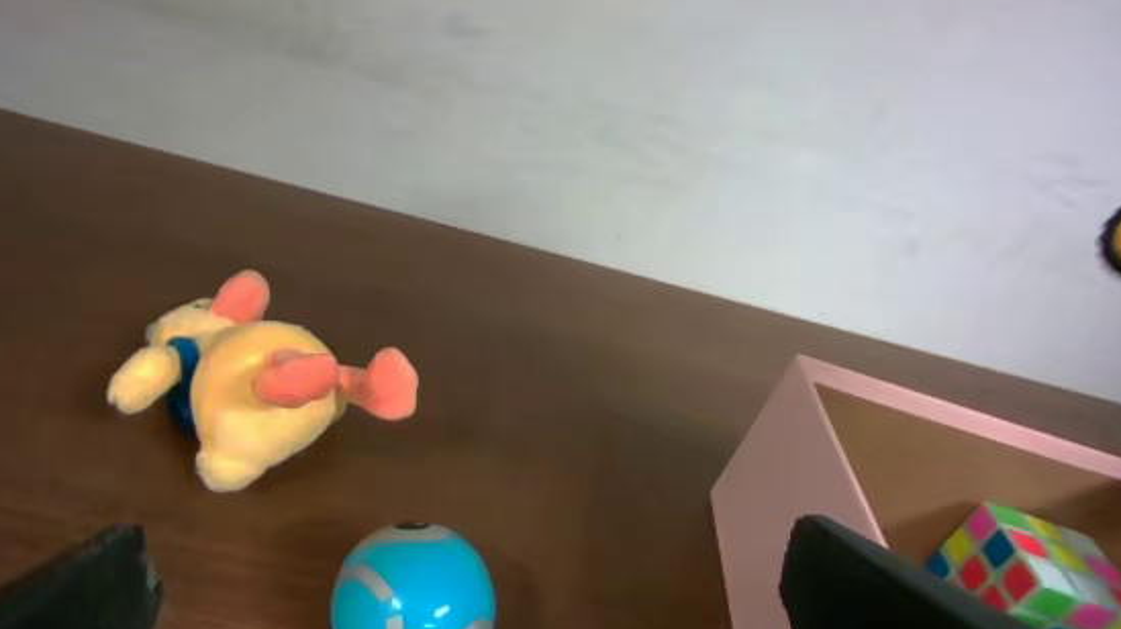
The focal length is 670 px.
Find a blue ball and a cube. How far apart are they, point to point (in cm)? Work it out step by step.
Blue ball: pixel (413, 591), depth ≈ 21.6 cm
Cube: pixel (1026, 562), depth ≈ 31.1 cm
Offset across the image ≈ 28.2 cm
Depth offset = 31.1 − 21.6 = 9.5 cm
Distance = √(offset across the image² + depth offset²) = √(28.2² + 9.5²) = 29.8 cm
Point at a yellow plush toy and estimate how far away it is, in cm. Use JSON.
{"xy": [250, 378], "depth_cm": 27.6}
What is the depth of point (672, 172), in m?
0.58
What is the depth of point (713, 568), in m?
0.34
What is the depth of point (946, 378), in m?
0.61
